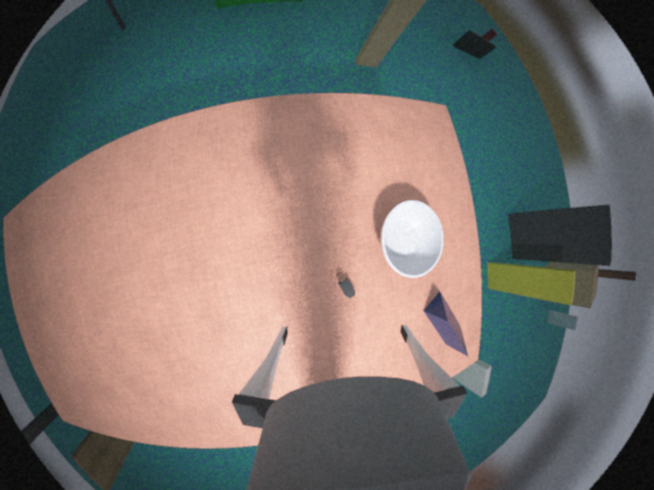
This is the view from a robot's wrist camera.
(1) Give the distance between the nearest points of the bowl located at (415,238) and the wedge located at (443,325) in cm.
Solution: 7.3
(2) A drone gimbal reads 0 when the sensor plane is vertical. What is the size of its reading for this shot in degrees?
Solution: 77
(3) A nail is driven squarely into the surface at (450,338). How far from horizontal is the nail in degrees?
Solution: 1
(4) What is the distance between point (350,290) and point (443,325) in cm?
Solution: 17.0
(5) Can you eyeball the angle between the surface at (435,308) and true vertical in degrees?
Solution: 0
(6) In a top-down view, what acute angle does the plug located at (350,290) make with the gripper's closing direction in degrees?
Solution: 59
